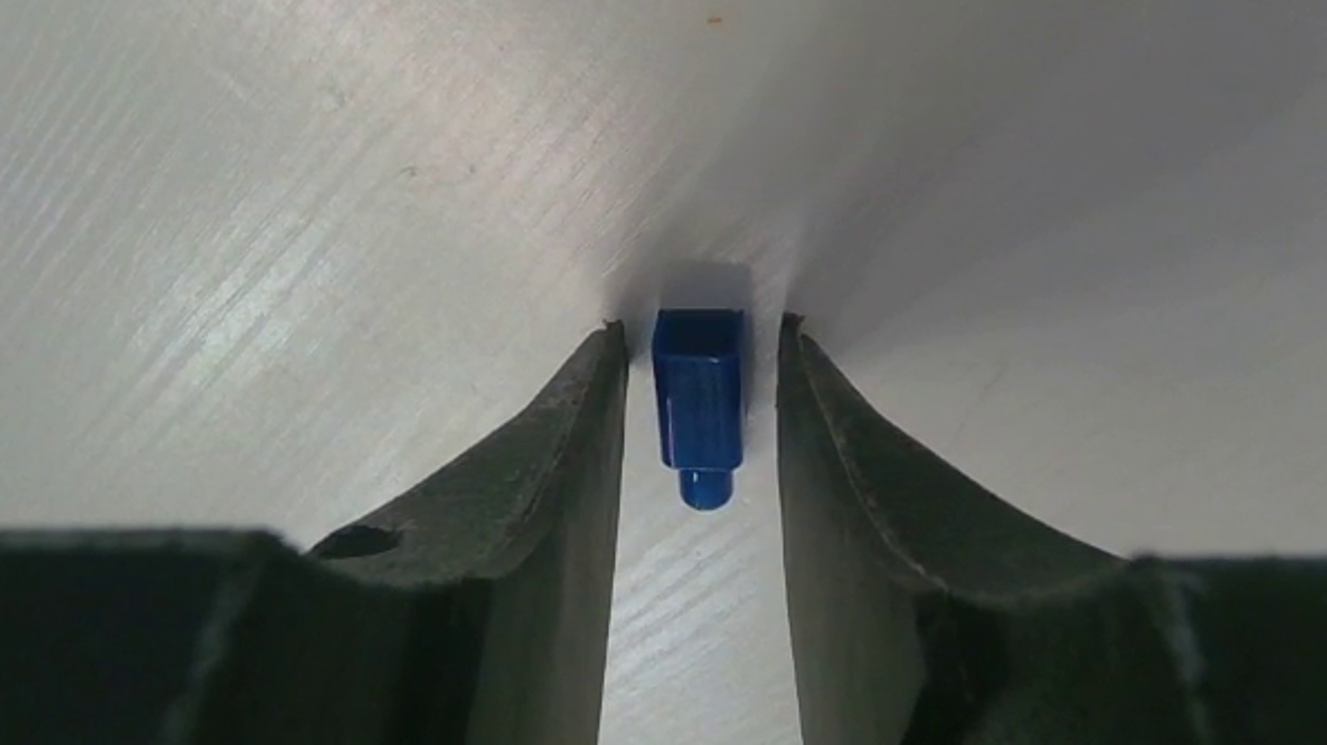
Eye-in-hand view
[request] teleop here, will the dark blue pen cap fit between the pads at 3 centimetres open? (Y/N)
[reply] Y
